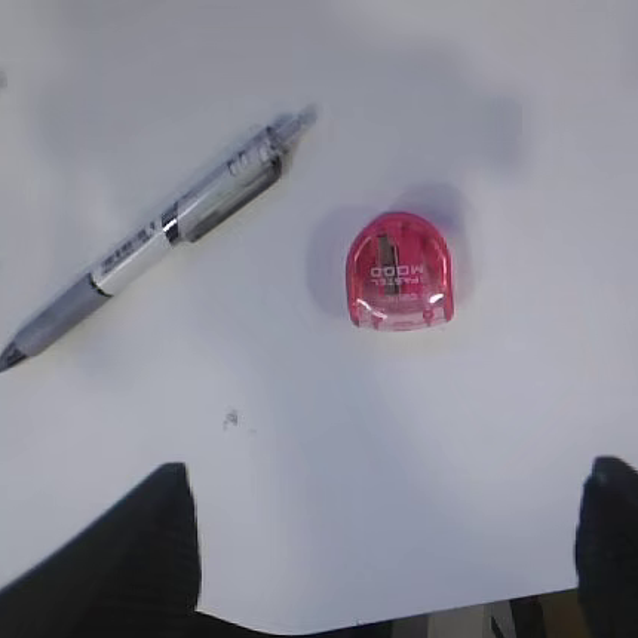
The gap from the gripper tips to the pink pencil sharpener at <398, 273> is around 130 mm.
